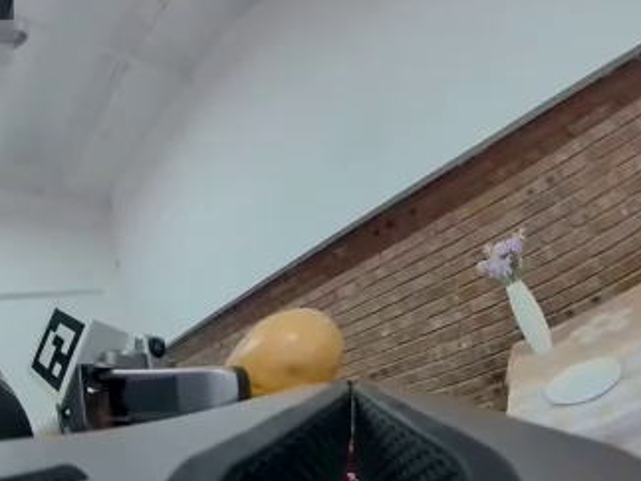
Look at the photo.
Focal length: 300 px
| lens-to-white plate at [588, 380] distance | 45.7 cm |
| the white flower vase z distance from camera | 75.0 cm |
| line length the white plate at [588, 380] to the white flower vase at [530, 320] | 29.9 cm |
